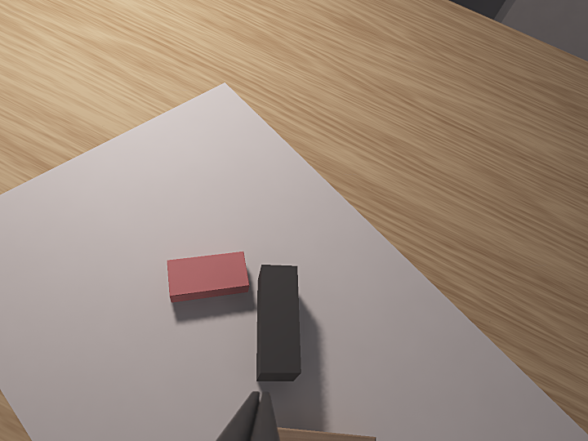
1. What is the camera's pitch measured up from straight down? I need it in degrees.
31 deg.
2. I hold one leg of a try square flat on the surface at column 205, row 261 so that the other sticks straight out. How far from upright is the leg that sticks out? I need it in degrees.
0 deg.
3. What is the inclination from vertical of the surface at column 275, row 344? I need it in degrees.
90 deg.
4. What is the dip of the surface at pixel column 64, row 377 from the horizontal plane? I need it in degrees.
0 deg.
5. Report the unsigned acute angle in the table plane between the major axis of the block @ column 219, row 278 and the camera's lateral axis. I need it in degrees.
12 deg.
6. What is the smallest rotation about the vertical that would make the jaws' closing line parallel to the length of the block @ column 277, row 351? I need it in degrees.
86 deg.
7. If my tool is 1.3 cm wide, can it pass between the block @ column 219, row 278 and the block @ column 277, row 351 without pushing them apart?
No.
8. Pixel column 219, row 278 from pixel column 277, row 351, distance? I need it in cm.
8.9 cm.
